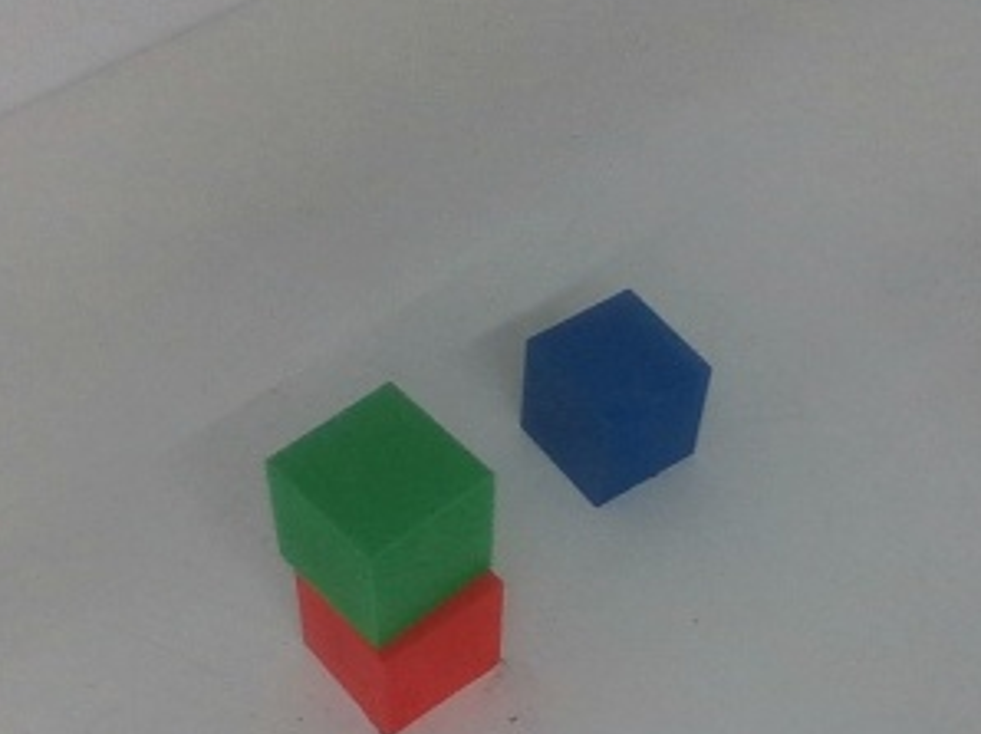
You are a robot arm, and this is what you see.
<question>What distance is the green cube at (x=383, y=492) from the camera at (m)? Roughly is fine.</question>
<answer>Roughly 0.44 m from the viewpoint.</answer>
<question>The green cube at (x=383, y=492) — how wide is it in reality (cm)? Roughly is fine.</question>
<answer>I'd estimate 7 cm.</answer>
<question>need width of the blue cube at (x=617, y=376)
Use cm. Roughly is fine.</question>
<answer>Best guess: 7 cm.</answer>
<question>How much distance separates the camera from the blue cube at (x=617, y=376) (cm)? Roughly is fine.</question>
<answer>Roughly 54 cm from the viewpoint.</answer>
